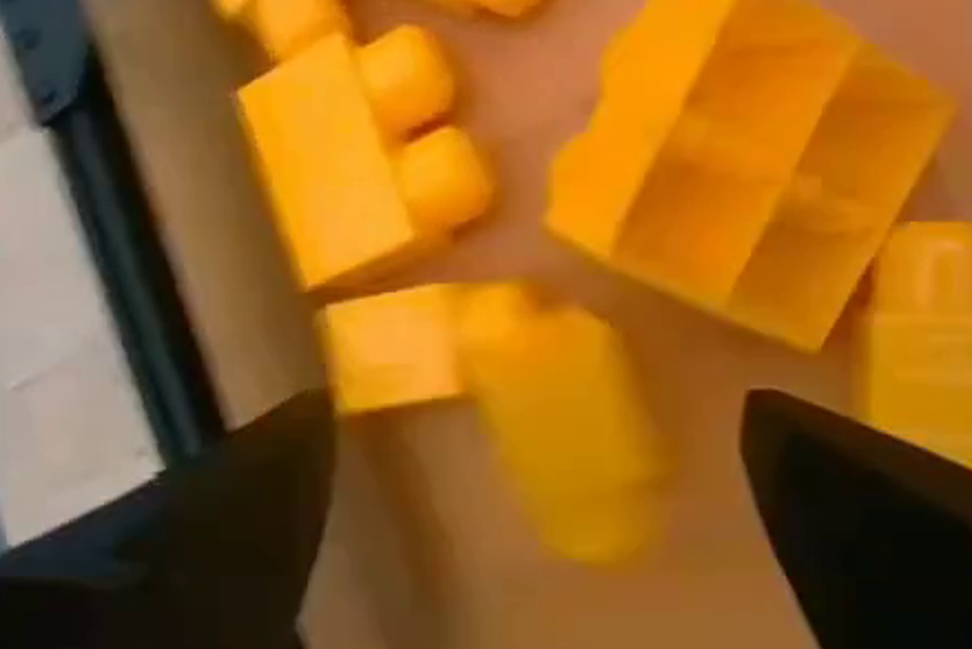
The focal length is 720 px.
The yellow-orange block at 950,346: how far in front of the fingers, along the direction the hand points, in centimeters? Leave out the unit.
3.8
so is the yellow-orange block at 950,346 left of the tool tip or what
no
